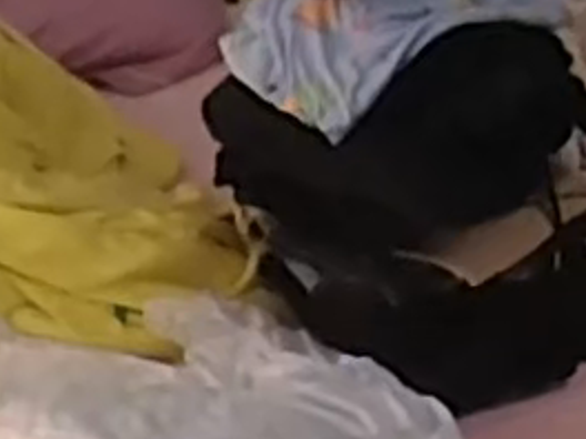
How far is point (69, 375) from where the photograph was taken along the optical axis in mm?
1124

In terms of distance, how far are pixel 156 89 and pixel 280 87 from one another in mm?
633

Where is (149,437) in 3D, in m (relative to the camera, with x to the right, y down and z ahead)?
(-0.107, 0.163, 1.032)

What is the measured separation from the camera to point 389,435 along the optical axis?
1.06m

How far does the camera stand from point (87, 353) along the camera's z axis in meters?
1.16

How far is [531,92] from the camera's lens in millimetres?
1242

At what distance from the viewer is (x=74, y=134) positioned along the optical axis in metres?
1.45

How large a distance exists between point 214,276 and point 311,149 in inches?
6.72

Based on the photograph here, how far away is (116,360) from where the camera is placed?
1.16 m

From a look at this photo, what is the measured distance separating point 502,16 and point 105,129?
480 millimetres

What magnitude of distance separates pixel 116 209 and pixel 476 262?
343mm

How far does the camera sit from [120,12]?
184.4 centimetres

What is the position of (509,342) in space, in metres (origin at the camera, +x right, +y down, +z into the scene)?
(0.197, 0.112, 1.279)

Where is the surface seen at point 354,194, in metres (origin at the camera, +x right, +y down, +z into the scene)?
(0.053, -0.022, 1.221)

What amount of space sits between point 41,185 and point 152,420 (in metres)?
0.36

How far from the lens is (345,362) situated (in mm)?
1094

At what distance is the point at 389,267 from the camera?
4.068 ft
